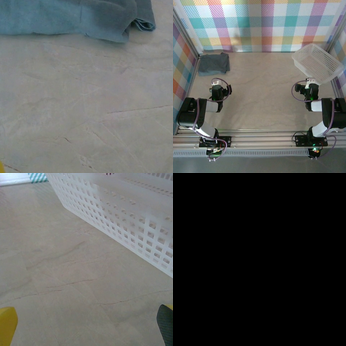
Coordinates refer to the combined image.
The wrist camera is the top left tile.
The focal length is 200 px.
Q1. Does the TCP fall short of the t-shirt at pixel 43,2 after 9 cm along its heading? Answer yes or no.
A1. yes

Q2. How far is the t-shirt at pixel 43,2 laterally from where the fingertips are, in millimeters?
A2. left by 57

